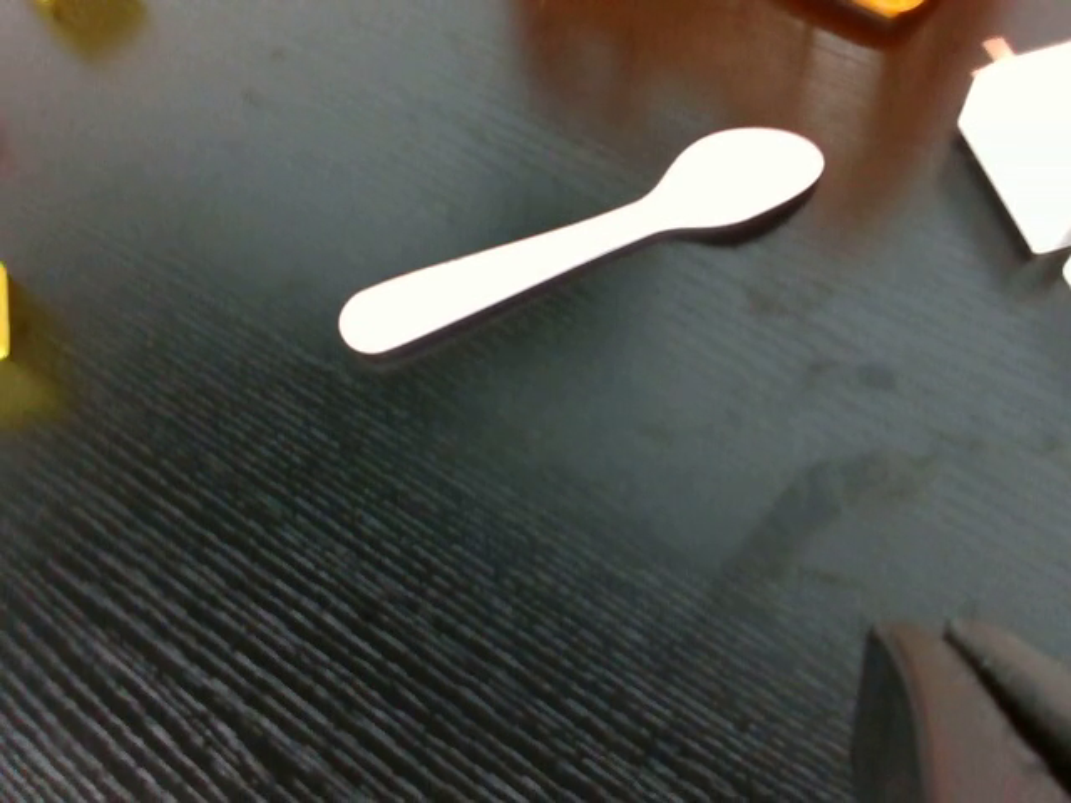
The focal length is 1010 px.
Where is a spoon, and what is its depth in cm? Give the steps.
Position in the image: (586, 243)
Edges: (340, 319), (815, 147)
Size in pixels = √((815 - 340)² + (319 - 147)²) = 505 px
Physical size ≈ 16.3 cm
Distance from the camera = focal length · physical size / size in pixels = 1010 · 16.3 / 505 = 32.6 cm
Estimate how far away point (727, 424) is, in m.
0.289
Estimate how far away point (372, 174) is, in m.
0.340
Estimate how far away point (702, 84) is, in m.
0.348
